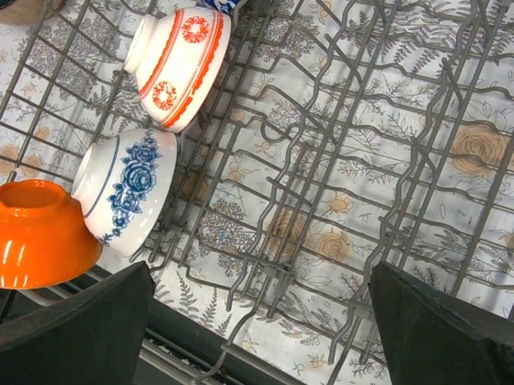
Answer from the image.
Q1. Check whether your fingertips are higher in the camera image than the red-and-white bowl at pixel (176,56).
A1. no

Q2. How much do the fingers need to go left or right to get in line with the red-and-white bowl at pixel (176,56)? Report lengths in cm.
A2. left by 6.6 centimetres

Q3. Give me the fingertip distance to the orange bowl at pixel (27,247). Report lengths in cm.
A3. about 24.8 centimetres

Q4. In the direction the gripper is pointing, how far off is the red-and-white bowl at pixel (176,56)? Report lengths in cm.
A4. about 21.2 centimetres

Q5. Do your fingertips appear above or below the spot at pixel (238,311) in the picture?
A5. above

